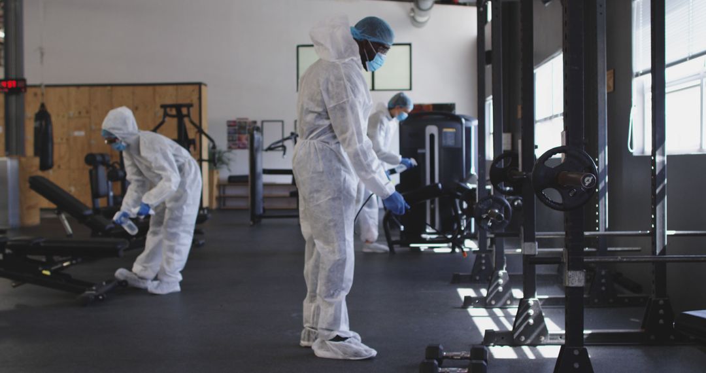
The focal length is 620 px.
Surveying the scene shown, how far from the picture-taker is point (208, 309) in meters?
3.94

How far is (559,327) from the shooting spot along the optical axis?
3.35 metres

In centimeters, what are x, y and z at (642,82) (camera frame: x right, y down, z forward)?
(199, -72, 425)

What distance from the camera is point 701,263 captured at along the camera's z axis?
3.33 meters

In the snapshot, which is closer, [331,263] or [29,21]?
[331,263]

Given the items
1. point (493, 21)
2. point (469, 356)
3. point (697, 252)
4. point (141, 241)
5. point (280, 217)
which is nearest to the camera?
point (469, 356)

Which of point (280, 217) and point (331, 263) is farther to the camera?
point (280, 217)

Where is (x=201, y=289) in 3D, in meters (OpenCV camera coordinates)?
(-1.12, 0.76, 4.57)

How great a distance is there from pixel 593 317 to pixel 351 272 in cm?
158

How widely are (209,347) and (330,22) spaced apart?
1.69 m

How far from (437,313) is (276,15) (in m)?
9.92

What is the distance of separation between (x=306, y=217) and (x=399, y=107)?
3448 millimetres

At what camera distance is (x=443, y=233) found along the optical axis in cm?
626

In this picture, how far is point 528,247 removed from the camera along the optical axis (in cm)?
293

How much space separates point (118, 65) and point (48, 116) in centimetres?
466

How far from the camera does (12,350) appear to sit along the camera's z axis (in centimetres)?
309

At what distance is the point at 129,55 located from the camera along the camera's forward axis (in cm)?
1257

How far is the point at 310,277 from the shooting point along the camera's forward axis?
3.02 m

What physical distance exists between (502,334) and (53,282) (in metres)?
2.96

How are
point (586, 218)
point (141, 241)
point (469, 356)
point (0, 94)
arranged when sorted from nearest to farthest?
1. point (469, 356)
2. point (586, 218)
3. point (141, 241)
4. point (0, 94)

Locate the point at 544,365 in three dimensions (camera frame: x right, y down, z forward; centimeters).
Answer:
(84, 79, 273)

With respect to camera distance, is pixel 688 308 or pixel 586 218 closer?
pixel 688 308

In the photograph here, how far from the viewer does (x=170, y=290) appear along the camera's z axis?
4.44 metres
